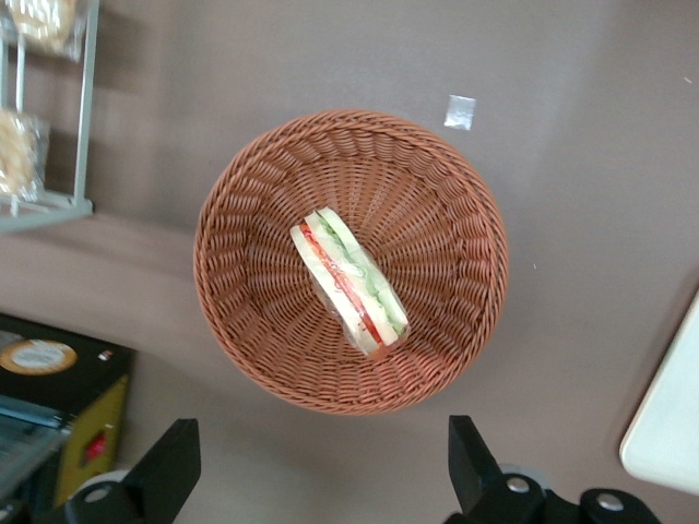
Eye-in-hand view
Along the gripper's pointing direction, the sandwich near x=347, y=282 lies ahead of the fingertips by 20.5cm.
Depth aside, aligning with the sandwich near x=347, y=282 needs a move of 0.9cm to the right and 0.7cm up.
